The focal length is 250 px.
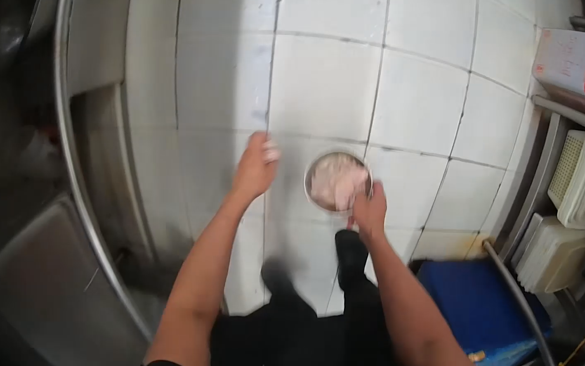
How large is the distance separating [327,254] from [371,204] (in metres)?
0.44

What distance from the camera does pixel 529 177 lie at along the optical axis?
2.170ft

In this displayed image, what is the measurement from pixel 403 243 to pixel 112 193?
1.21m

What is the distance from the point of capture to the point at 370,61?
62.3 cm

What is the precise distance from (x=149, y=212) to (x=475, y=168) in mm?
1267

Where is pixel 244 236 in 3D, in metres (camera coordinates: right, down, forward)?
(-0.185, 0.203, 0.952)

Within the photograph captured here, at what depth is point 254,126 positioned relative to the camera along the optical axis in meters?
0.74

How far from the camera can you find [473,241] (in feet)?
2.89

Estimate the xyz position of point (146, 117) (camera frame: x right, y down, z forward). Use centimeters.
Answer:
(-49.8, -22.5, 74.3)

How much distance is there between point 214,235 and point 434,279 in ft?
2.80

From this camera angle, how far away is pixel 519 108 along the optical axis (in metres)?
0.61

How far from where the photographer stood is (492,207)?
31.70 inches

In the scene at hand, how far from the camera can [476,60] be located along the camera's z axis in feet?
1.89

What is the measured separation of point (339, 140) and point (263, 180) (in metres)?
0.34

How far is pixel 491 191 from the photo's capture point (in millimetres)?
773

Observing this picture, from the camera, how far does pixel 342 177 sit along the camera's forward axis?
0.56 meters

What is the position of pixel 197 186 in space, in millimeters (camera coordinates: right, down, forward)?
(-333, 10, 846)

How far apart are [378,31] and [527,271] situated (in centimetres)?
97.5

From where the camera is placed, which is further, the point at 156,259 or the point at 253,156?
the point at 156,259
